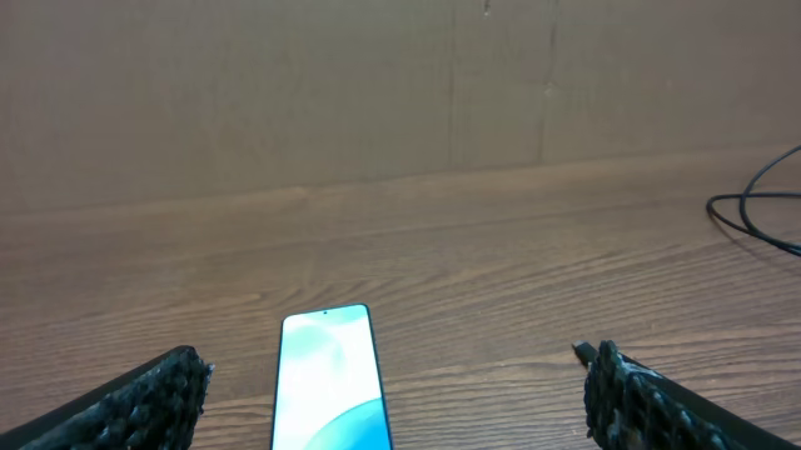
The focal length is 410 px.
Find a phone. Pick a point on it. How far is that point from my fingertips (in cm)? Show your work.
Where the fingertips would meet: pixel (397, 369), depth ~ 9.5 cm
Phone: pixel (329, 410), depth ~ 27.0 cm
Ahead = object depth - fingertip depth = 27.0 - 9.5 = 17.5 cm
Right of the fingertips ~ -4.7 cm
Down from the fingertips ~ 9.0 cm
Straight-line distance = sqrt(ahead**2 + right**2 + down**2) = sqrt(17.5**2 + (-4.7)**2 + 9.0**2) = 20.2 cm
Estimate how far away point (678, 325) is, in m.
0.33
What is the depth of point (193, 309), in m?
0.38
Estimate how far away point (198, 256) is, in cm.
46.0
